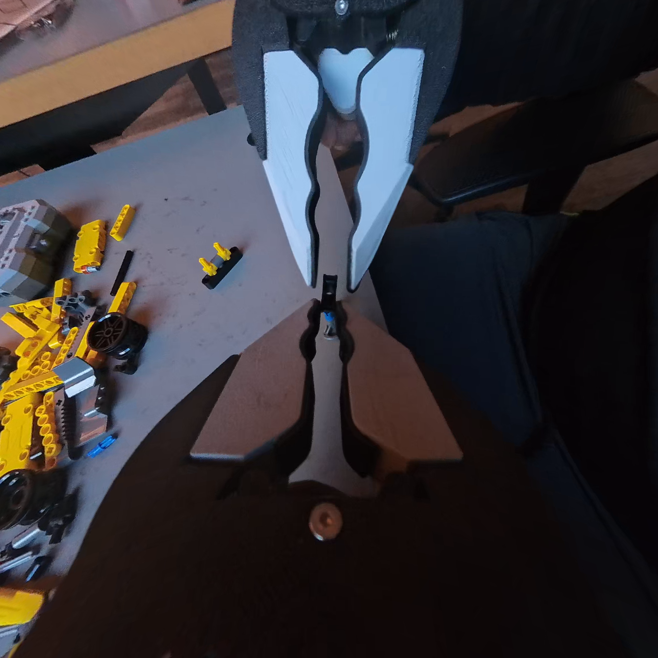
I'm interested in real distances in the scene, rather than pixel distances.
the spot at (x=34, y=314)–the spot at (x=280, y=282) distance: 219 millimeters
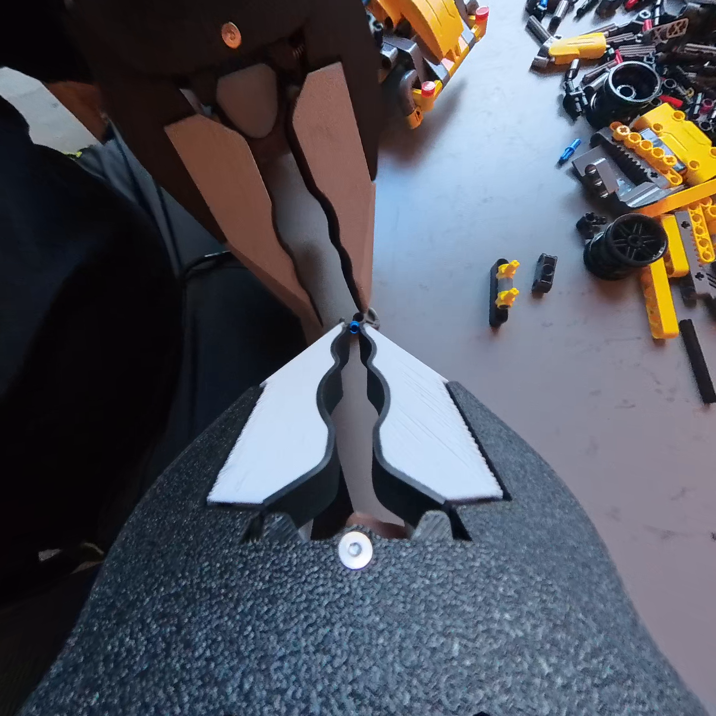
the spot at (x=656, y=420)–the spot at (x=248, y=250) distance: 226 millimeters
